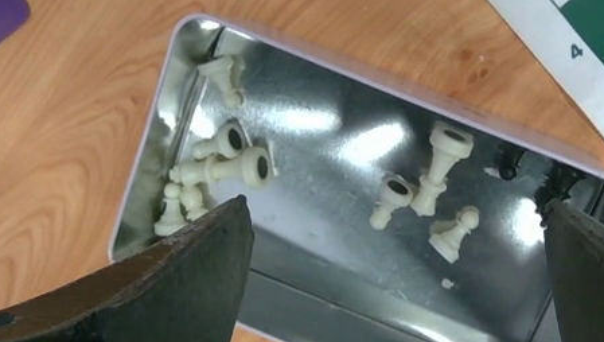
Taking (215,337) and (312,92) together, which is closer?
(215,337)

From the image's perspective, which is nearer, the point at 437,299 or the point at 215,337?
the point at 215,337

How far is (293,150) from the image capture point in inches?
11.04

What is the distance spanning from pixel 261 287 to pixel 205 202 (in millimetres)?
49

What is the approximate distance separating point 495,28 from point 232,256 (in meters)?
0.170

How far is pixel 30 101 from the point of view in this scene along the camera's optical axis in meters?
0.310

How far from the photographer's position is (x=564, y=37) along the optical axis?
0.237 metres

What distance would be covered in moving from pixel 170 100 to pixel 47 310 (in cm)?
17.8

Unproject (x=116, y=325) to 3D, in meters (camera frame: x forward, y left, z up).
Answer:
(0.084, 0.024, -0.021)

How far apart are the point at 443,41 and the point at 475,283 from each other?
11.6cm

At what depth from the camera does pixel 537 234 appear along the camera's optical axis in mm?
259

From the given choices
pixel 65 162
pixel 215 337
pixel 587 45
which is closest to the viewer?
pixel 215 337

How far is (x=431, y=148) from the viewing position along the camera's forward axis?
0.863 feet

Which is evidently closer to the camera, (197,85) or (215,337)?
(215,337)

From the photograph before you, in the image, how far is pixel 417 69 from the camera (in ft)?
0.848

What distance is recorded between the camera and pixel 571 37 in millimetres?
237

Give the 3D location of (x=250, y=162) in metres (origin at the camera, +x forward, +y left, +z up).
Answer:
(0.266, 0.021, 0.004)

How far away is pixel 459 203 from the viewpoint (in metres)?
0.265

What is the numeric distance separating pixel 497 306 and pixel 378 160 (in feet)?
0.298

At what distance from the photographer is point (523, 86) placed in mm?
248

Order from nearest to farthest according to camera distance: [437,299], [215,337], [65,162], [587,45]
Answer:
[215,337] → [587,45] → [437,299] → [65,162]

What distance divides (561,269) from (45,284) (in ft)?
0.926

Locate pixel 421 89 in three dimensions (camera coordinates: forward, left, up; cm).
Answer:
(24.7, -5.2, 3.5)
